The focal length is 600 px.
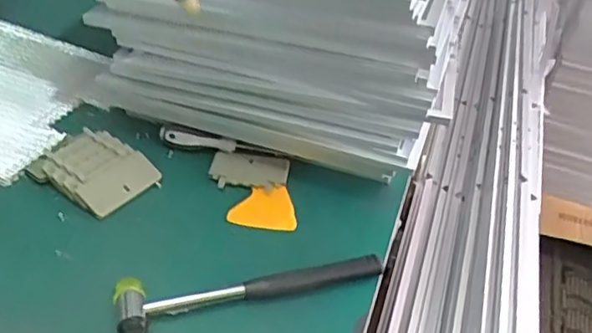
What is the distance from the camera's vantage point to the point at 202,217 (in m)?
0.619

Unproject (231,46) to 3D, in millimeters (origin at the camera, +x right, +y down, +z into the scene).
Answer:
(-62, -114, 567)

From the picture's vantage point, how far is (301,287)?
1.812 feet

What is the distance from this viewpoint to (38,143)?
671mm

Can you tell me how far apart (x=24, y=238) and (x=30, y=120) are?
0.170 m

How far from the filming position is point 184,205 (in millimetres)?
631

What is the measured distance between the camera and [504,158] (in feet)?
3.179

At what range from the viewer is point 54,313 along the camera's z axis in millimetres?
593

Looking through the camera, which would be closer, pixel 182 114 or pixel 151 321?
pixel 151 321

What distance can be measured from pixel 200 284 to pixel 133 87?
0.724 ft

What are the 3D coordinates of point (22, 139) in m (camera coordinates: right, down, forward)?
(-0.309, -0.031, 0.677)

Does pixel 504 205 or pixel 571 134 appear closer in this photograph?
pixel 504 205

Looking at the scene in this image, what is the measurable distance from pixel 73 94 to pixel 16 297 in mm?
275

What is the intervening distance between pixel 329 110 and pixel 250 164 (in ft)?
0.420

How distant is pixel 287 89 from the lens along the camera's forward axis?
590 mm

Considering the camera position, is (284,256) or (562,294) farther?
(562,294)

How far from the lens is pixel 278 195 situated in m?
0.647

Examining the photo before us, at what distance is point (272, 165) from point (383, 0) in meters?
0.251

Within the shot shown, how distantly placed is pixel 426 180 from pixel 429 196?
29mm

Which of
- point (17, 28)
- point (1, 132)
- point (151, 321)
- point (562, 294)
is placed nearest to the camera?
point (151, 321)

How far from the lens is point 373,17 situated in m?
0.504

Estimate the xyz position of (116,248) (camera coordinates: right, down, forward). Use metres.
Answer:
(-0.180, 0.083, 0.600)

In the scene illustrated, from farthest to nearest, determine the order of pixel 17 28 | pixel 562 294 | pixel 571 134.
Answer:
1. pixel 571 134
2. pixel 562 294
3. pixel 17 28
